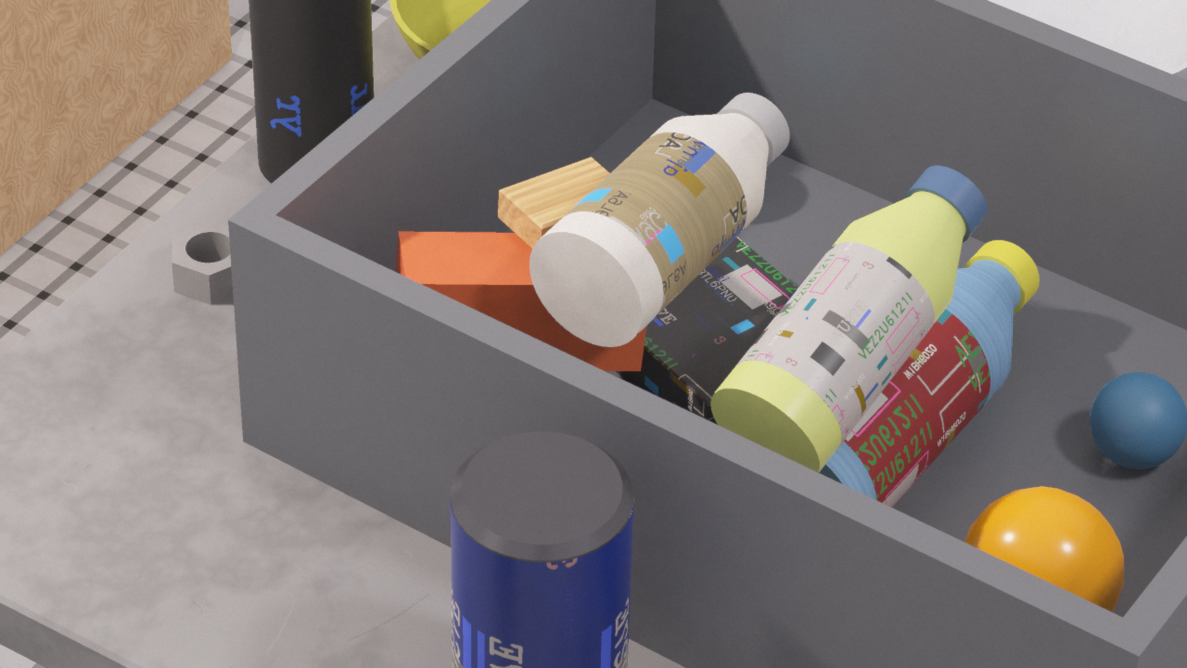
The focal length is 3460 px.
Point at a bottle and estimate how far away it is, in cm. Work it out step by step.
Pixel: (852, 323)
Edges: (757, 444), (967, 177)
Span in the image = √((967 − 757)² + (444 − 177)²) = 340 px
Real span ≈ 13.9 cm
Depth = focal length × real span / span in the image = 3460 × 13.9 / 340 = 141.5 cm
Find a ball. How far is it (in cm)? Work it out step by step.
Pixel: (1138, 420)
Edges: (1138, 372), (1138, 468)
Span in the image = 468 − 372 = 96 px
Real span ≈ 3.9 cm
Depth = focal length × real span / span in the image = 3460 × 3.9 / 96 = 140.6 cm
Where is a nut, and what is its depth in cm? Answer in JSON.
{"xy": [196, 265], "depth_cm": 148.8}
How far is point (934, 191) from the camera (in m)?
1.35
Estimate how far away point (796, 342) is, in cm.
130.4
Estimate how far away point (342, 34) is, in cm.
148.9
